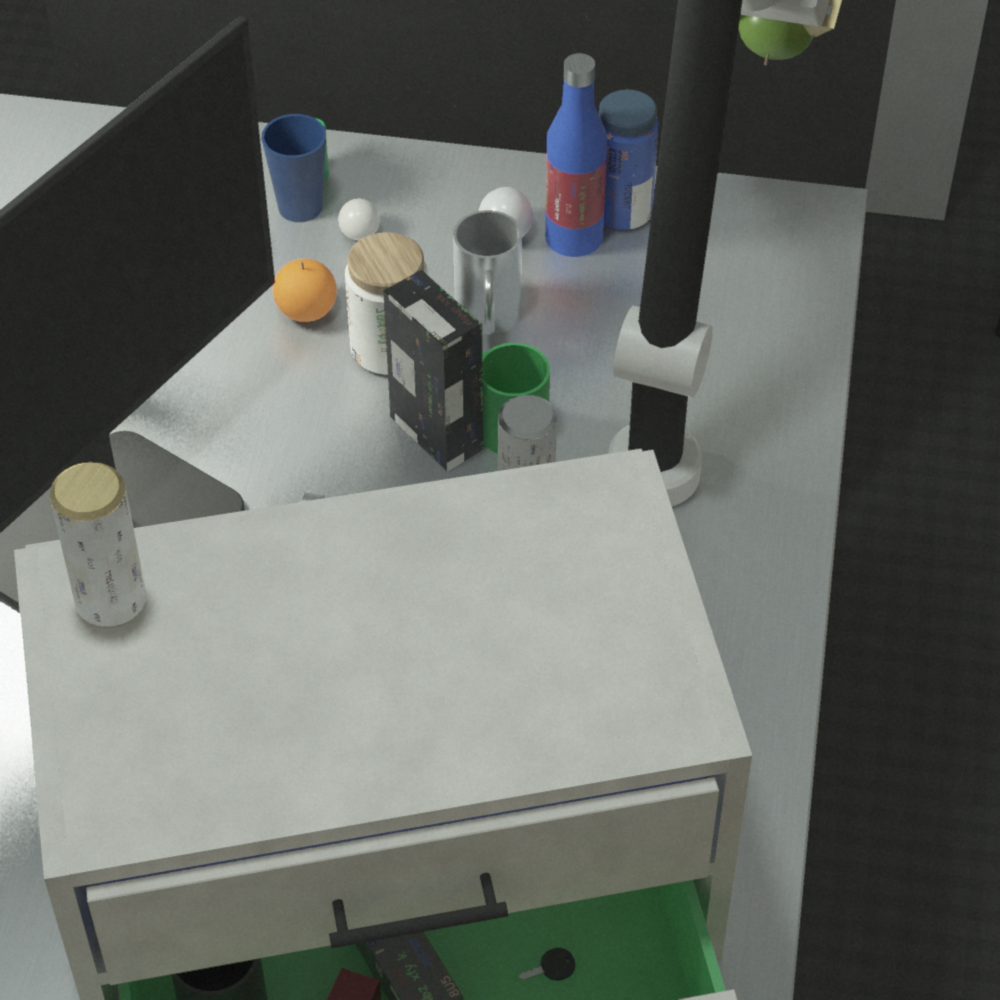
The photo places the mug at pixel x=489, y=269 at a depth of 2.26 m.
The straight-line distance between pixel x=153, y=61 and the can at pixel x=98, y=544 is 1.34 m.
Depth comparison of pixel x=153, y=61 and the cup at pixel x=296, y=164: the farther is pixel x=153, y=61.
